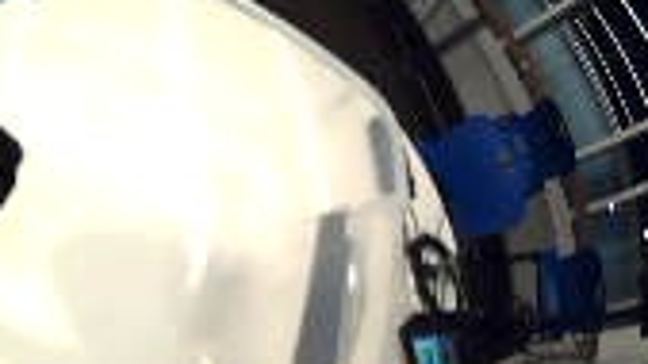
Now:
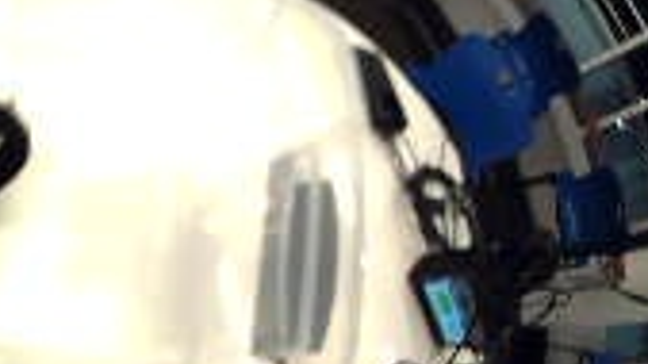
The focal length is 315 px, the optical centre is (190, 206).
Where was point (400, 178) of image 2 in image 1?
[403, 243]
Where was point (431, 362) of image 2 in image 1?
out of view
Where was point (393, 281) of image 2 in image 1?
[386, 335]
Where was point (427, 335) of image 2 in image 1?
out of view
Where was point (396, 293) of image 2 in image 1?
[388, 345]
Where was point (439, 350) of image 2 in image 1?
out of view
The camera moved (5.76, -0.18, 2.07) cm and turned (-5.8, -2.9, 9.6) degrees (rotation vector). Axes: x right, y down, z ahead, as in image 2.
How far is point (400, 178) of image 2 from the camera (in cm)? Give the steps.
Same point in image 1: (403, 243)
Lens distortion: too large to triangulate
Estimated depth ≈ 37.5 cm
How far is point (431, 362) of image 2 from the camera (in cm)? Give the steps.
Same point in image 1: out of view, so can't triangulate
Estimated depth ≈ 32.0 cm
